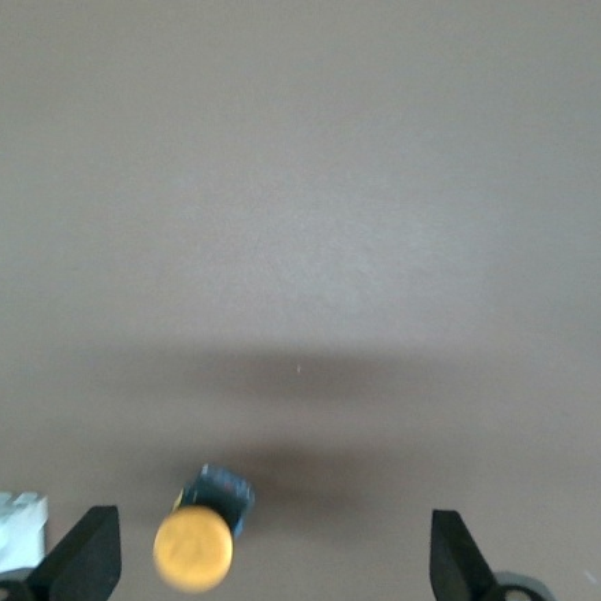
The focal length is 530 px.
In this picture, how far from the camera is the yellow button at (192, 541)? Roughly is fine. About 26 cm.
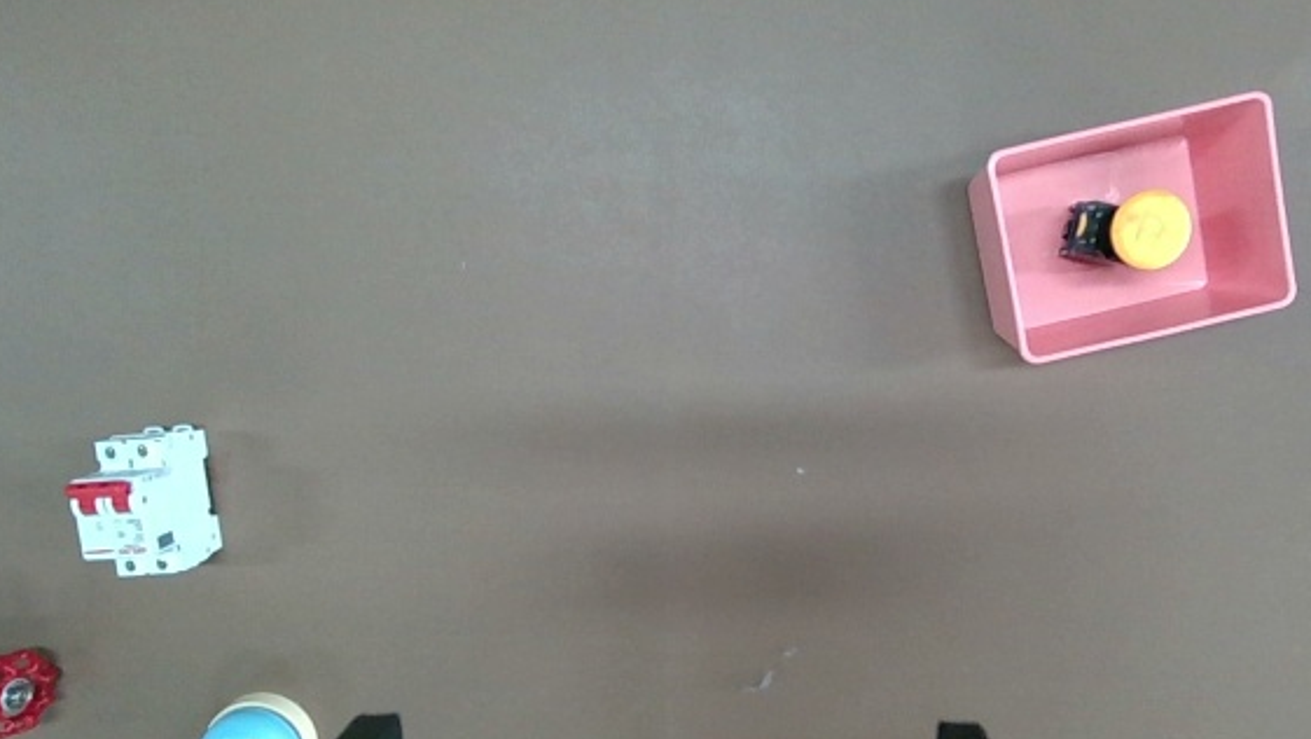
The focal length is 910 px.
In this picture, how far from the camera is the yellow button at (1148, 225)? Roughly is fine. About 44 cm.
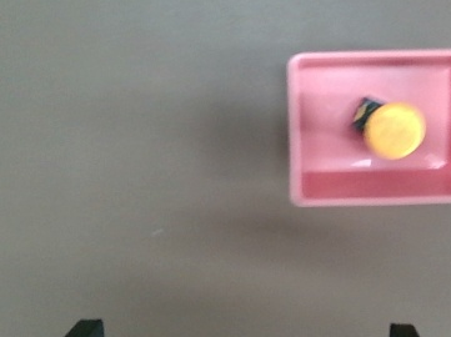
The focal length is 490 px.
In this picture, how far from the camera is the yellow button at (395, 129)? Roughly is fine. About 33 cm.
